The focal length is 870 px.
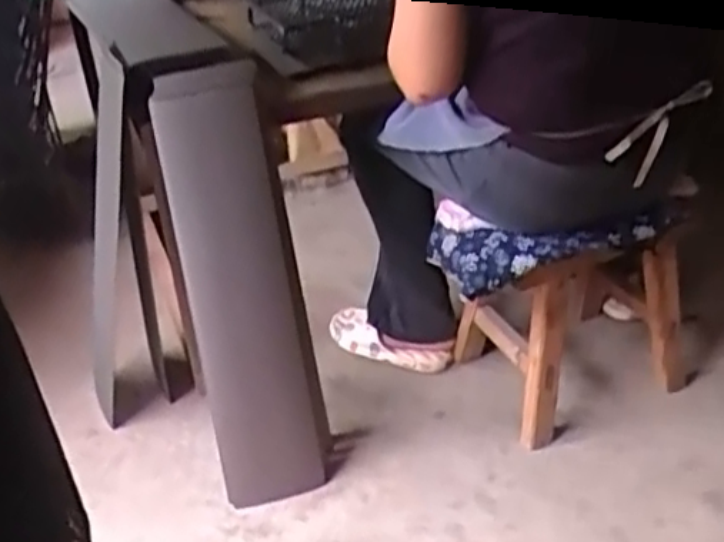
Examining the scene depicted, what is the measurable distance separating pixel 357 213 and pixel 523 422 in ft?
1.855

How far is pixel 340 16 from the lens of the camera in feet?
4.919

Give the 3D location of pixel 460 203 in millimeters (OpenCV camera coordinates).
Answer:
(147, -101, 1289)

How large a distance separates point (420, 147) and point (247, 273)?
337 mm

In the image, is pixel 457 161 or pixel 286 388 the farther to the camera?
pixel 286 388

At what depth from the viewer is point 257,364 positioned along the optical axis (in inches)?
54.33

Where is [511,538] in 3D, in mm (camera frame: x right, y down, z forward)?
(213, 381, 1228)

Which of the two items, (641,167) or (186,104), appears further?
(186,104)

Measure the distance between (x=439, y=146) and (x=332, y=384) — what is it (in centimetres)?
50.7

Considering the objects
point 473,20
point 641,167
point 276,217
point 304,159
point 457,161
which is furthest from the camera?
point 304,159

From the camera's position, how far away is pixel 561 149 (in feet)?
3.370

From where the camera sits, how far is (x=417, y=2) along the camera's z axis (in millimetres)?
1376

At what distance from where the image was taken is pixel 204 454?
1413 millimetres

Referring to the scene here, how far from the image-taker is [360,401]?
151.6cm

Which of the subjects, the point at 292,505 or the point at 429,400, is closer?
the point at 292,505

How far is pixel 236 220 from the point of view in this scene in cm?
135.9

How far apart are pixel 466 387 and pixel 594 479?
288mm

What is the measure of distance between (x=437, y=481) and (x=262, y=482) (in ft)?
0.886

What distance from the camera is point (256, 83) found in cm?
130.2

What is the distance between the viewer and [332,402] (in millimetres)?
1517

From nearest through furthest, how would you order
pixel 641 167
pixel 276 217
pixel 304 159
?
pixel 641 167 < pixel 276 217 < pixel 304 159

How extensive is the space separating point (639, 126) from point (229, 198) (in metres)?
0.658

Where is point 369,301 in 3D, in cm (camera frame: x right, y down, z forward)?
(1.4, 6.1, 172.1)
